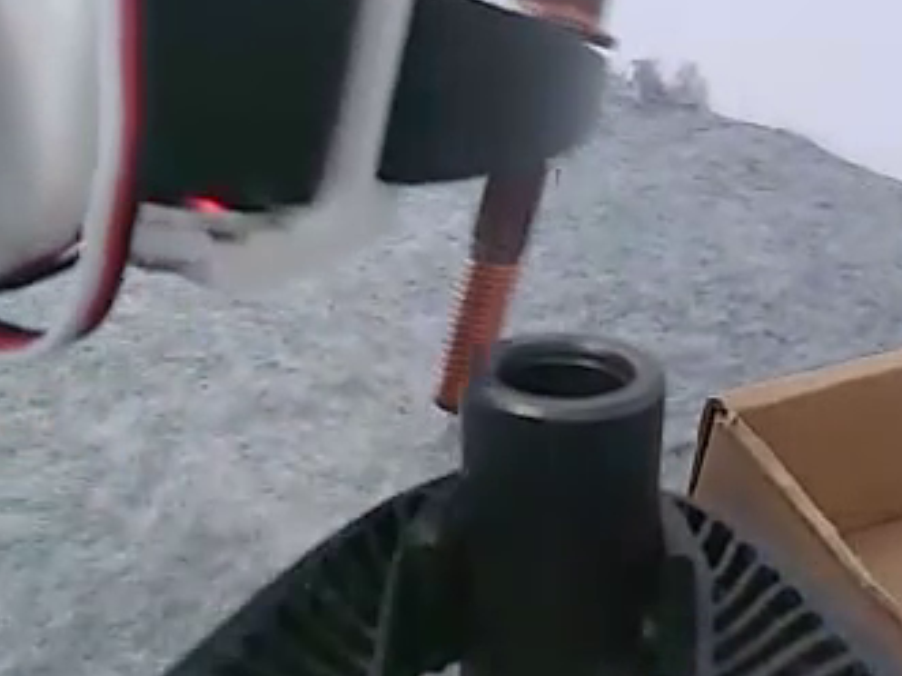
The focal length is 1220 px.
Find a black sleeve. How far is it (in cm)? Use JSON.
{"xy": [560, 423], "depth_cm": 10.8}
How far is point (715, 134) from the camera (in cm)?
55.4
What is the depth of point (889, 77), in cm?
53.1
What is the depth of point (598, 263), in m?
0.407
